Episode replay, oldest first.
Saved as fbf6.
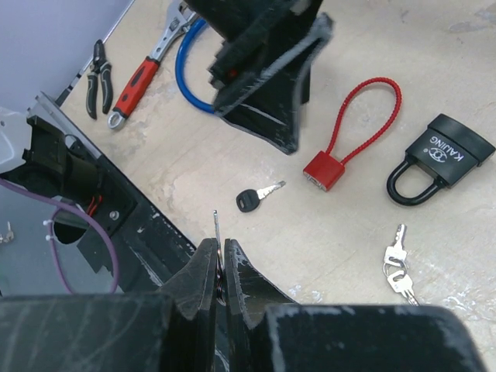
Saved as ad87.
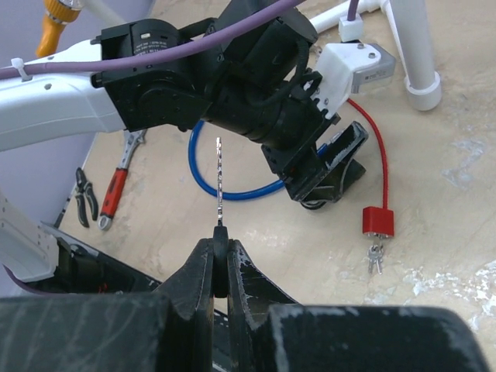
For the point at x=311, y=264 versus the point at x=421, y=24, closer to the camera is the point at x=421, y=24.
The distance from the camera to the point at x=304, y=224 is 46.2 cm.
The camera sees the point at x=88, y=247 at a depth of 68.3 cm.
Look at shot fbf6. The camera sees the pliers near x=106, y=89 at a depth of 57.3 cm.
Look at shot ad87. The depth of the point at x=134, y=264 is 59.7 cm.
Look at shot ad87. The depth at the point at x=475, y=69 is 42.0 cm.
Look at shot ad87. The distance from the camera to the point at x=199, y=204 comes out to 56.8 cm.
